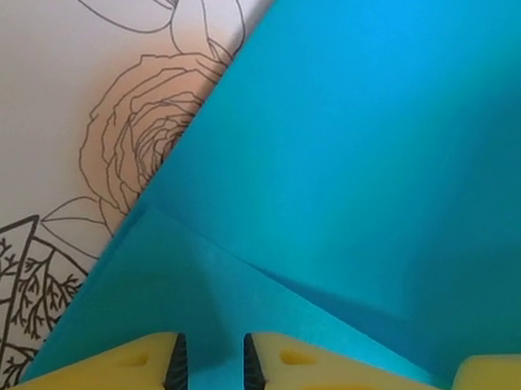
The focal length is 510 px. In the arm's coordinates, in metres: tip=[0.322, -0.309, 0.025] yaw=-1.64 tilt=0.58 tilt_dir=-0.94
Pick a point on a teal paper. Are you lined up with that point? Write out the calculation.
Teal paper: pixel (189, 285)
Where the gripper would land: (203, 342)
Error right in the image ≈ -0.003 m
Error up in the image ≈ 0.012 m
Image right, in the arm's axes = (cos(yaw), sin(yaw)) = (cos(-1.64), sin(-1.64)) = (-0.069, -0.998)
Image up, in the arm's axes = (-sin(yaw), cos(yaw)) = (0.998, -0.069)
Move = error right × image right + error up × image up = -0.003 × (-0.069, -0.998) + 0.012 × (0.998, -0.069) = (0.012, 0.002) m
Target = tip + move = (0.322, -0.309) + (0.012, 0.002) = (0.334, -0.307) m
Distance to move = √(0.012² + 0.002²) = 0.012 m
Lined up (within 0.02 m)? 0.012 < 0.02, so yes
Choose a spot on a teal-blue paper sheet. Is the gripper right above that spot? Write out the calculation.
Teal-blue paper sheet: pixel (381, 169)
Where the gripper would land: (203, 342)
Error right in the image ≈ 0.044 m
Error up in the image ≈ 0.032 m
Image right, in the arm's axes = (cos(yaw), sin(yaw)) = (cos(-1.64), sin(-1.64)) = (-0.069, -0.998)
Image up, in the arm's axes = (-sin(yaw), cos(yaw)) = (0.998, -0.069)
Move = error right × image right + error up × image up = 0.044 × (-0.069, -0.998) + 0.032 × (0.998, -0.069) = (0.029, -0.046) m
Target = tip + move = (0.322, -0.309) + (0.029, -0.046) = (0.351, -0.355) m
Distance to move = √(0.029² + (-0.046)²) = 0.054 m
Lined up (within 0.02 m)? 0.054 ≥ 0.02, so no
